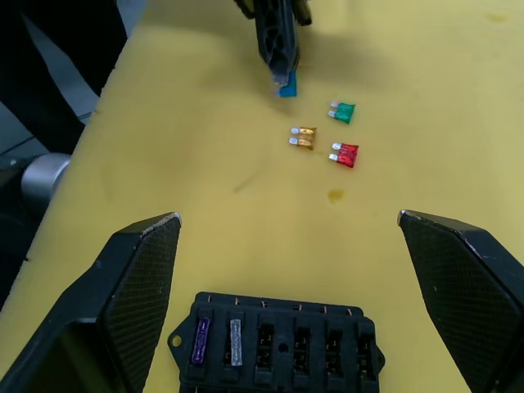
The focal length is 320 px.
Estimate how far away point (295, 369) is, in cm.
14.4
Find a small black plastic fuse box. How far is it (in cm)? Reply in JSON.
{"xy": [278, 354], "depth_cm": 14.5}
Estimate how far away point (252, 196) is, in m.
0.22
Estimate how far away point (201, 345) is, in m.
0.14
